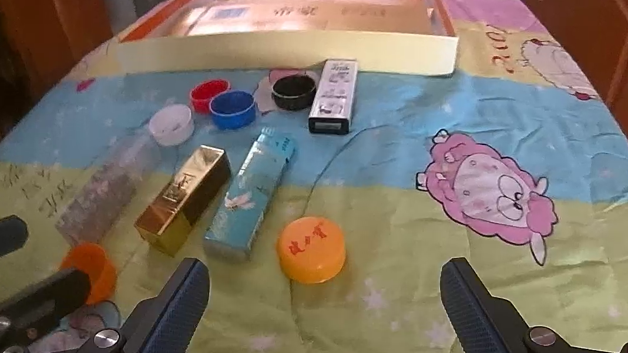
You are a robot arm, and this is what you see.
1. If this photo were flipped top-to-bottom, which side of the white cap at (173,123) would the printed orange lid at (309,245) be on: right or left?
right
2. Which side of the printed orange lid is the white cap at (173,123) not on, right or left?
right
3. A robot ignoring depth compares the image sizes of the printed orange lid and the white cap at (173,123). Would it overestimate or underestimate the true size of the white cap at (173,123) relative to the printed orange lid?
underestimate
